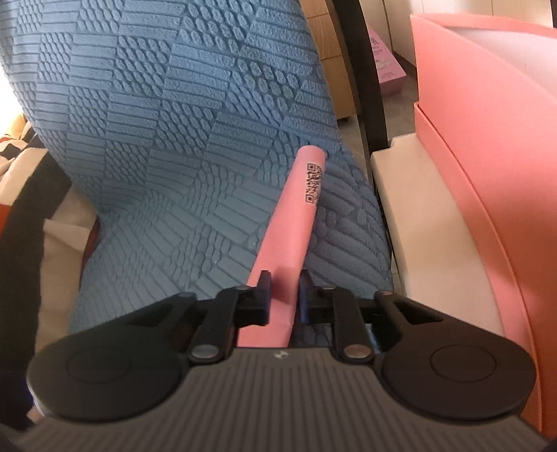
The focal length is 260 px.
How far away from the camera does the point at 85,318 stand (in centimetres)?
22.7

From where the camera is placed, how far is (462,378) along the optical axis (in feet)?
0.134

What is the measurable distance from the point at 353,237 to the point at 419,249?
47 mm

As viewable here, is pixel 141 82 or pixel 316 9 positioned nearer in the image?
pixel 141 82

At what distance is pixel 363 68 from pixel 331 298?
6.98 inches

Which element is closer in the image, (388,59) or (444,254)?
(444,254)

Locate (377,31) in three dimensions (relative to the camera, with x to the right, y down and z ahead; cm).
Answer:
(41.5, -81.4, 80.0)

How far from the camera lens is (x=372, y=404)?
0.041 meters

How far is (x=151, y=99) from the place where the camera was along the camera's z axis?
0.676ft

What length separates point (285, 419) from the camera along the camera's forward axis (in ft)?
0.128

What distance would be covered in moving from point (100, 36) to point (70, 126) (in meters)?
0.121

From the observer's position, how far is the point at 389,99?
0.827 meters

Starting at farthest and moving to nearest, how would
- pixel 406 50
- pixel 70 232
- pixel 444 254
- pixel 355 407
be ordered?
pixel 406 50, pixel 70 232, pixel 444 254, pixel 355 407

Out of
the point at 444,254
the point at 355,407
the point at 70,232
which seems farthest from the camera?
the point at 70,232

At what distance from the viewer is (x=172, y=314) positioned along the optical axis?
7.3 cm

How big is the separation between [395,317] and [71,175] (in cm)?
38.3

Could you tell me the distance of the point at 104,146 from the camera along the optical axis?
242mm

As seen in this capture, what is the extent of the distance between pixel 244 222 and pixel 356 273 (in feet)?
0.345

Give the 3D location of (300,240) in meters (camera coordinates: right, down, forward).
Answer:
(0.012, 0.008, 0.139)

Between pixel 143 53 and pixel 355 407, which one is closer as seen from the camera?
pixel 355 407

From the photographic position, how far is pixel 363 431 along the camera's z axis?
0.035 metres

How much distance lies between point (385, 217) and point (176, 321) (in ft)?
0.539

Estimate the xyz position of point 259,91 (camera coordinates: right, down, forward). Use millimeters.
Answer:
(-16, -111, 195)
